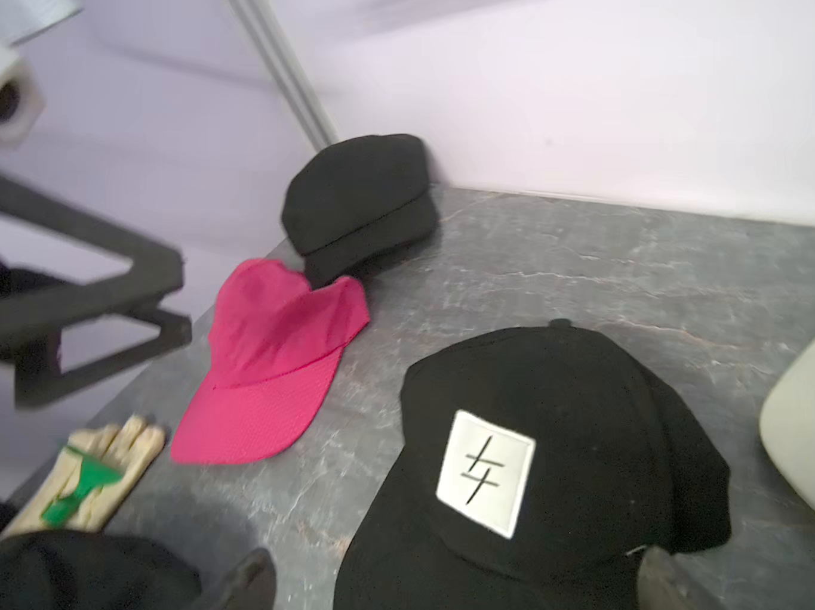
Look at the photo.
Question: Facing the lens head-on, would the pink cap located at (283, 330) be off to your left or right?
a. right b. left
Answer: a

Question: Cropping steadily from the right border, which object starts losing pixels first: the black fabric baseball cap located at (558, 467) or the pink cap located at (283, 330)?
a. the pink cap b. the black fabric baseball cap
Answer: b

Question: Which fits the blank to make this true, closer to or farther from: 'the black fabric baseball cap located at (558, 467) is ___ the camera than the pink cap located at (283, 330)'?
a. closer to b. farther from
Answer: a

